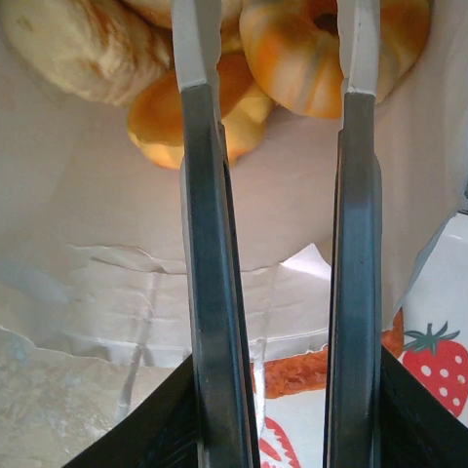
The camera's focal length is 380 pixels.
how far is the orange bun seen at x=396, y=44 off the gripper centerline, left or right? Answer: right by 4.8 cm
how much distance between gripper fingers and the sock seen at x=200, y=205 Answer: I don't see any sock in this image.
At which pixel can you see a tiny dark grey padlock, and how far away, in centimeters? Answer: I can't see the tiny dark grey padlock here.
